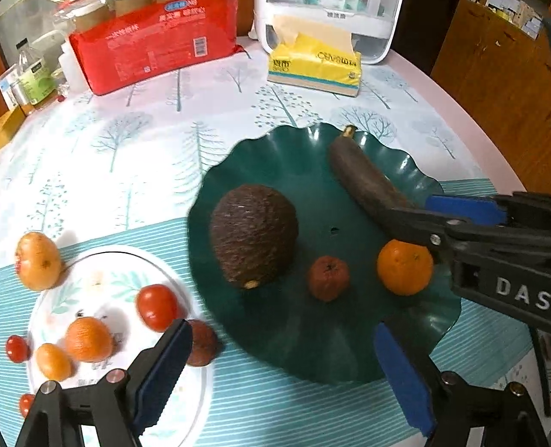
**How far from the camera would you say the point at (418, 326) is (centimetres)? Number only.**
16.5

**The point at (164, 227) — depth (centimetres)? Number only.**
22.4

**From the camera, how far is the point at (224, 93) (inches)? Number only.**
13.6

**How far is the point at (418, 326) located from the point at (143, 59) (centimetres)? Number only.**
52.8

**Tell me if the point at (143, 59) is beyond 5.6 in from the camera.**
yes

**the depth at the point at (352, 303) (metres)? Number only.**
0.186

